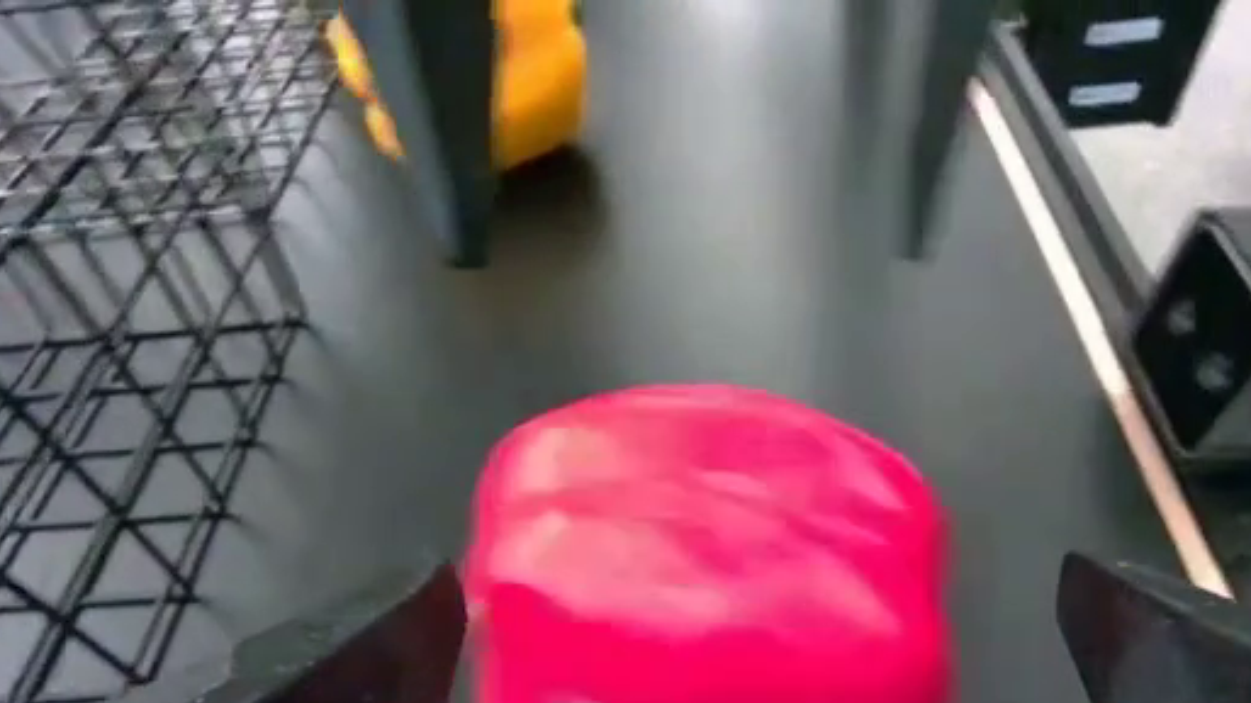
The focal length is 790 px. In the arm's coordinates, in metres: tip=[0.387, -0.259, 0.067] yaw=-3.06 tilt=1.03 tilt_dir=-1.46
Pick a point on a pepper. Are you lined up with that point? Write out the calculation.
Pepper: at (704, 609)
Going straight down, the gripper lands at: (767, 598)
Error right in the picture ≈ -0.009 m
Error up in the picture ≈ -0.002 m
Picture right, in the arm's axes = (cos(yaw), sin(yaw)) = (cos(-3.06), sin(-3.06)) = (-0.997, -0.082)
Picture up, in the arm's axes = (-sin(yaw), cos(yaw)) = (0.082, -0.997)
Move = error right * picture right + error up * picture up = -0.009 * (-0.997, -0.082) + (-0.002) * (0.082, -0.997) = (0.009, 0.003) m
Target = tip + move = (0.387, -0.259) + (0.009, 0.003) = (0.396, -0.256) m
Distance to move = sqrt(0.009^2 + 0.003^2) = 0.009 m
Lined up (within 0.02 m)? 0.009 < 0.02, so yes
